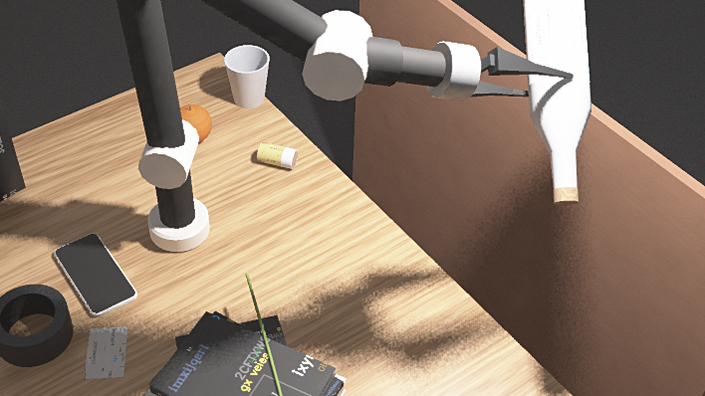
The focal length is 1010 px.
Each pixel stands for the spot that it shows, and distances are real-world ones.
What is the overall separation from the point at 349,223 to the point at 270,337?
277 mm

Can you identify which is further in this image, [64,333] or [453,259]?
[453,259]

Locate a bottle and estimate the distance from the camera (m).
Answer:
(561, 52), 1.256 m

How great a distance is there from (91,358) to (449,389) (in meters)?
0.50

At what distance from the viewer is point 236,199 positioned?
162.7 centimetres

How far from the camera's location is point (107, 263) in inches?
59.64

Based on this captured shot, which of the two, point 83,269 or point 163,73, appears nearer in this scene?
point 163,73

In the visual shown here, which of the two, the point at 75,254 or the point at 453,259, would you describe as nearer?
the point at 75,254

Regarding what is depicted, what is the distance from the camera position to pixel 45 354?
1.38 metres

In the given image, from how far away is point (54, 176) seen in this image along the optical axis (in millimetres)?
1651

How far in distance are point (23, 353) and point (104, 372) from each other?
0.367ft

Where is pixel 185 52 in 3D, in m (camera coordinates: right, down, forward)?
(-0.482, -0.421, 2.900)

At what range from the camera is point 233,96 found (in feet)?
5.84

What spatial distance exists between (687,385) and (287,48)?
0.99 meters

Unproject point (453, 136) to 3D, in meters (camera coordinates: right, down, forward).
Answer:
(0.198, -0.120, 1.991)

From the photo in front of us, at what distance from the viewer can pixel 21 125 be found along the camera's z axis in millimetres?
2663

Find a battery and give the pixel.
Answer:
(277, 155)

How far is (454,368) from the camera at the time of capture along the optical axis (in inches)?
55.61

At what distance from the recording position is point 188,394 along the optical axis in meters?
1.29
